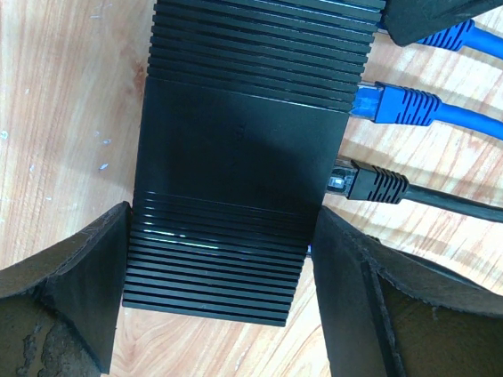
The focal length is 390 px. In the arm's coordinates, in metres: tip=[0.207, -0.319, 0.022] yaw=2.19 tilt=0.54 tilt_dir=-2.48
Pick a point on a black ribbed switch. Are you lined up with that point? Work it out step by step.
Black ribbed switch: pixel (242, 128)
Going straight down, the gripper lands at: (222, 212)
Offset right in the picture ≈ 0.006 m
Offset up in the picture ≈ 0.038 m
Picture right, in the arm's axes = (cos(yaw), sin(yaw)) = (cos(2.19), sin(2.19)) = (-0.580, 0.814)
Picture up, in the arm's axes = (-sin(yaw), cos(yaw)) = (-0.814, -0.580)
Move = offset right × picture right + offset up × picture up = 0.006 × (-0.580, 0.814) + 0.038 × (-0.814, -0.580) = (-0.034, -0.017) m
New position = tip + move = (0.207, -0.319) + (-0.034, -0.017) = (0.173, -0.336) m
Distance to move = √((-0.034)² + (-0.017)²) = 0.038 m
Lined up (within 0.02 m)? 0.038 ≥ 0.02, so no
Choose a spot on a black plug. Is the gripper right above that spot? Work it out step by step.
Black plug: pixel (371, 183)
Going straight down, the gripper lands at: (222, 212)
Offset right in the picture ≈ 0.055 m
Offset up in the picture ≈ 0.014 m
Picture right, in the arm's axes = (cos(yaw), sin(yaw)) = (cos(2.19), sin(2.19)) = (-0.580, 0.814)
Picture up, in the arm's axes = (-sin(yaw), cos(yaw)) = (-0.814, -0.580)
Move = offset right × picture right + offset up × picture up = 0.055 × (-0.580, 0.814) + 0.014 × (-0.814, -0.580) = (-0.043, 0.037) m
New position = tip + move = (0.207, -0.319) + (-0.043, 0.037) = (0.164, -0.282) m
Distance to move = √((-0.043)² + 0.037²) = 0.057 m
Lined up (within 0.02 m)? 0.057 ≥ 0.02, so no
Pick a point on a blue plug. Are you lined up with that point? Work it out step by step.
Blue plug: pixel (397, 105)
Going straight down, the gripper lands at: (222, 212)
Offset right in the picture ≈ 0.059 m
Offset up in the picture ≈ 0.043 m
Picture right, in the arm's axes = (cos(yaw), sin(yaw)) = (cos(2.19), sin(2.19)) = (-0.580, 0.814)
Picture up, in the arm's axes = (-sin(yaw), cos(yaw)) = (-0.814, -0.580)
Move = offset right × picture right + offset up × picture up = 0.059 × (-0.580, 0.814) + 0.043 × (-0.814, -0.580) = (-0.069, 0.023) m
New position = tip + move = (0.207, -0.319) + (-0.069, 0.023) = (0.138, -0.296) m
Distance to move = √((-0.069)² + 0.023²) = 0.073 m
Lined up (within 0.02 m)? 0.073 ≥ 0.02, so no
